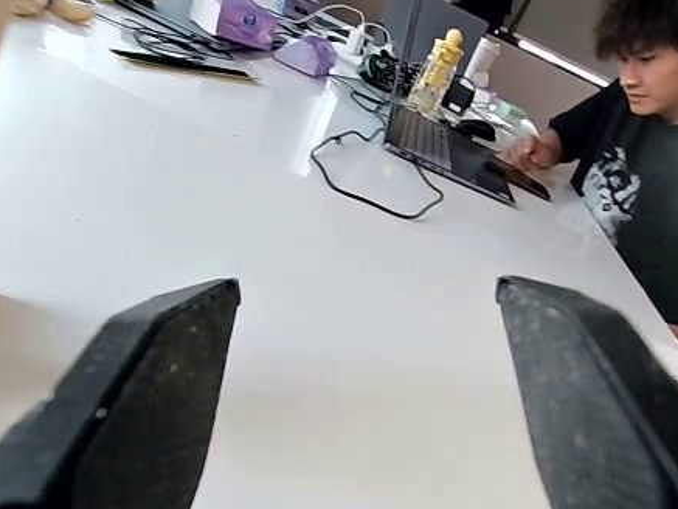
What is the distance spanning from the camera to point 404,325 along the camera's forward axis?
366 mm

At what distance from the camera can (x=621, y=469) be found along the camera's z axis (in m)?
0.055

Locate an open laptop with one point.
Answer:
(441, 141)

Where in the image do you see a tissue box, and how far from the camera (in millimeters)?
(231, 11), 781 millimeters

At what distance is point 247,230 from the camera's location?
1.289 feet

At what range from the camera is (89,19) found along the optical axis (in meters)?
0.657

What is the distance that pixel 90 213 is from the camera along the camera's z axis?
0.341 metres

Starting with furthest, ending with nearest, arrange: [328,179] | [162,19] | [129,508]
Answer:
[162,19] → [328,179] → [129,508]

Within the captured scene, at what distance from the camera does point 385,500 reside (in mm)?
242

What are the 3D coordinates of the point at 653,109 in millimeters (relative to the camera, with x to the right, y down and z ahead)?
(552, -255, 782)

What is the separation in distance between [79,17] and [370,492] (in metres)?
0.665

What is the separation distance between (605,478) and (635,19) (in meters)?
0.923

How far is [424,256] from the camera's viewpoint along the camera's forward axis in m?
0.471

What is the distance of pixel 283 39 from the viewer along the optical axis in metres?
0.915

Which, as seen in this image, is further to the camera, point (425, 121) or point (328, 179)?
point (425, 121)

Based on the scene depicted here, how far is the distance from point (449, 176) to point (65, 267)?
0.542m

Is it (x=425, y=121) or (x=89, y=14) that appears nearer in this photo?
(x=89, y=14)

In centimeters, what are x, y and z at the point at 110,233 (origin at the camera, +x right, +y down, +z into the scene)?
(-15.0, -1.4, 33.1)

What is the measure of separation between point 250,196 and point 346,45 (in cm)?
80.1
